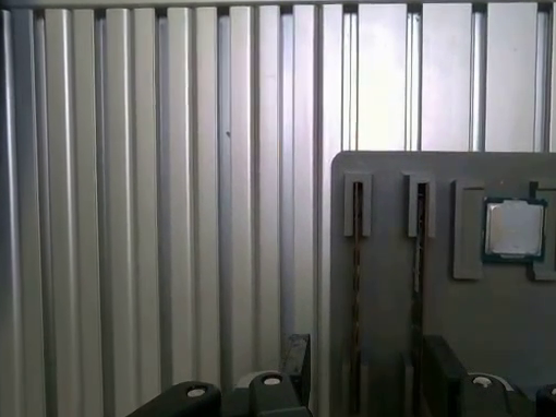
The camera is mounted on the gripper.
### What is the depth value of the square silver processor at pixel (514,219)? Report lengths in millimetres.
246mm

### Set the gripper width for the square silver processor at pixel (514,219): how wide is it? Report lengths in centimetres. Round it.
3cm

